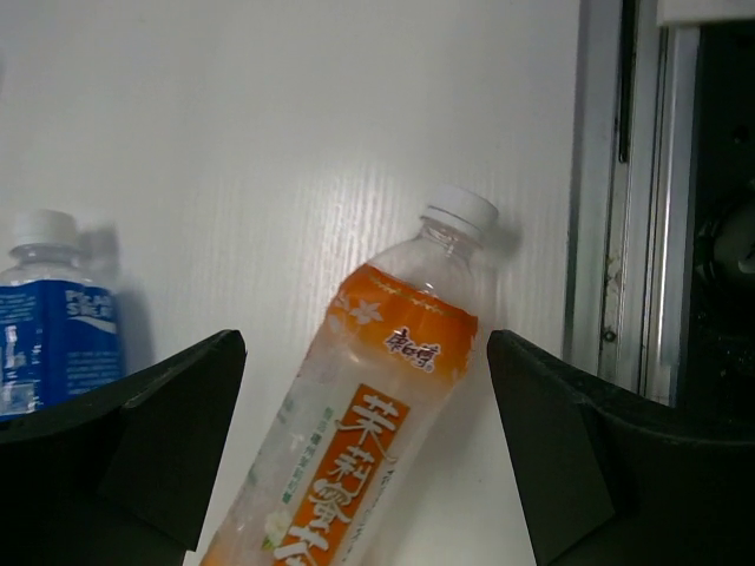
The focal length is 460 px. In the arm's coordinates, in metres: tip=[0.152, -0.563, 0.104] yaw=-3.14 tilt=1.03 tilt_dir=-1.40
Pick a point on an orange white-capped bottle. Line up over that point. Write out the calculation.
Orange white-capped bottle: at (383, 366)
Spot straight below the gripper: (380, 340)
Offset right in the picture ≈ 0.001 m
Offset up in the picture ≈ -0.009 m
Picture right, in the arm's axes = (cos(yaw), sin(yaw)) = (cos(-3.14), sin(-3.14)) = (-1.000, -0.002)
Picture up, in the arm's axes = (-sin(yaw), cos(yaw)) = (0.002, -1.000)
Move = offset right × picture right + offset up × picture up = 0.001 × (-1.000, -0.002) + (-0.009) × (0.002, -1.000) = (-0.001, 0.009) m
New position = tip + move = (0.152, -0.563) + (-0.001, 0.009) = (0.151, -0.554) m
Length of the move = √((-0.001)² + 0.009²) = 0.009 m
Lined up before the move (within 0.02 m)? 0.009 < 0.02, so yes
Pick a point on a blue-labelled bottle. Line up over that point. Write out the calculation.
Blue-labelled bottle: at (59, 321)
Spot straight below the gripper: (380, 340)
Offset right in the picture ≈ -0.169 m
Offset up in the picture ≈ 0.010 m
Picture right, in the arm's axes = (cos(yaw), sin(yaw)) = (cos(-3.14), sin(-3.14)) = (-1.000, -0.002)
Picture up, in the arm's axes = (-sin(yaw), cos(yaw)) = (0.002, -1.000)
Move = offset right × picture right + offset up × picture up = -0.169 × (-1.000, -0.002) + 0.010 × (0.002, -1.000) = (0.169, -0.010) m
New position = tip + move = (0.152, -0.563) + (0.169, -0.010) = (0.321, -0.573) m
Length of the move = √(0.169² + (-0.010)²) = 0.169 m
Lined up before the move (within 0.02 m)? 0.169 ≥ 0.02, so no
